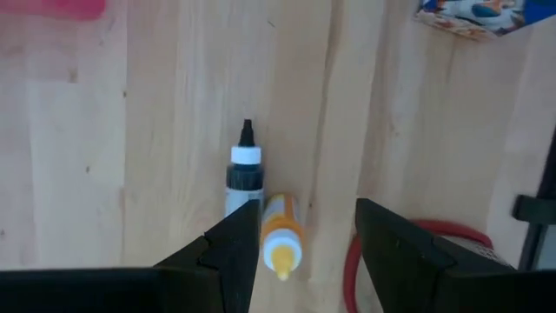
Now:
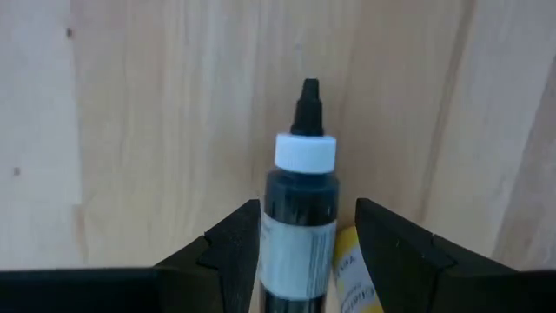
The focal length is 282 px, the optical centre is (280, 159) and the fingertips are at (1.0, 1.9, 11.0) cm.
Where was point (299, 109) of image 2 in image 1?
[242, 133]
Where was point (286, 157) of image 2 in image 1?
[236, 157]
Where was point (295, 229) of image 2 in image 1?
[241, 192]
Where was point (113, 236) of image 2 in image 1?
[141, 205]
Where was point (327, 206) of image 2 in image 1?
[257, 180]
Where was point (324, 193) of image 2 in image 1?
[256, 174]
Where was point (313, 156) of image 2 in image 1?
[250, 156]
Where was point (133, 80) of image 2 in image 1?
[157, 118]
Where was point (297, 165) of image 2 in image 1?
[242, 161]
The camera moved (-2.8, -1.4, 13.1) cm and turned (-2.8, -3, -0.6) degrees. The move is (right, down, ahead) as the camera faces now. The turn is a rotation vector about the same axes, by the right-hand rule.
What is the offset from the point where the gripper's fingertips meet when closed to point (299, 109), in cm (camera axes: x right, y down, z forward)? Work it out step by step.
In image 1: (242, 133)
Lens distortion: small
With the camera's turn undone = (242, 133) rotated by (2.8, 3, 0.6) degrees = (257, 119)
Disparity in x = 257 − 299 = -42 px
Pixels from centre = 257 − 280 = -23 px
Depth = (focal length × move right − pixels from centre × move ahead) / disparity = (282 × (-2.8) − (-23) × 13.1) / (-42) = (-789.6 − (-301.3)) / (-42) = -488.3 / (-42) = 11.6 cm
Right of the camera = (x − centre x) × depth / focal length = (299 − 280) × 11.6 / 282 = 0.8 cm
Down from the camera = (y − centre y) × depth / focal length = (109 − 159) × 11.6 / 282 = -2.1 cm
Offset = (right, down, depth) − fingertips = (0.8, -2.1, 11.6) − (1.0, 1.9, 11.0) = (-0.2, -4.0, 0.6) cm
Between the fingers? no
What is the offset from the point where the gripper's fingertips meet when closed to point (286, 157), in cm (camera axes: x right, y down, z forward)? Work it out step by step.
In image 1: (236, 157)
Lens distortion: small
With the camera's turn undone = (236, 157) rotated by (2.8, 3, 0.6) degrees = (251, 143)
Disparity in x = 251 − 286 = -35 px
Pixels from centre = 251 − 280 = -29 px
Depth = (focal length × move right − pixels from centre × move ahead) / disparity = (282 × (-2.8) − (-29) × 13.1) / (-35) = (-789.6 − (-379.9)) / (-35) = -409.7 / (-35) = 11.7 cm
Right of the camera = (x − centre x) × depth / focal length = (286 − 280) × 11.7 / 282 = 0.2 cm
Down from the camera = (y − centre y) × depth / focal length = (157 − 159) × 11.7 / 282 = -0.1 cm
Offset = (right, down, depth) − fingertips = (0.2, -0.1, 11.7) − (1.0, 1.9, 11.0) = (-0.8, -2.0, 0.7) cm
Between the fingers? maybe
